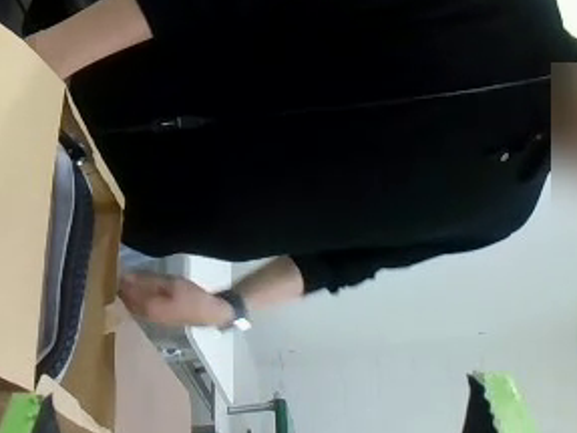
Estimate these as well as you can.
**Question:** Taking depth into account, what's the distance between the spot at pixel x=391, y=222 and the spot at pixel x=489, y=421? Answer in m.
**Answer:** About 0.777 metres.

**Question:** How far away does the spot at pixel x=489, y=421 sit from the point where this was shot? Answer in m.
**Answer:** About 0.125 metres.

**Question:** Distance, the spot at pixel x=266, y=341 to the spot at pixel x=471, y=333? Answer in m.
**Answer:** About 1.168 metres.

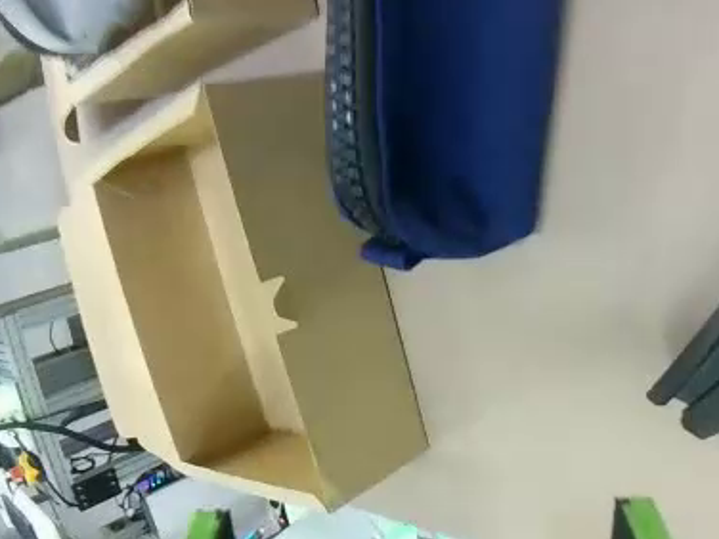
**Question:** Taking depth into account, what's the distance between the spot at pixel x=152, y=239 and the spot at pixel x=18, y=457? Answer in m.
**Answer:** About 1.924 metres.

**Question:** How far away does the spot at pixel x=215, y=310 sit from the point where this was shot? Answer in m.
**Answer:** About 0.526 metres.

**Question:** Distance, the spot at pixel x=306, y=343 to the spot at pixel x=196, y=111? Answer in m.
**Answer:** About 0.135 metres.

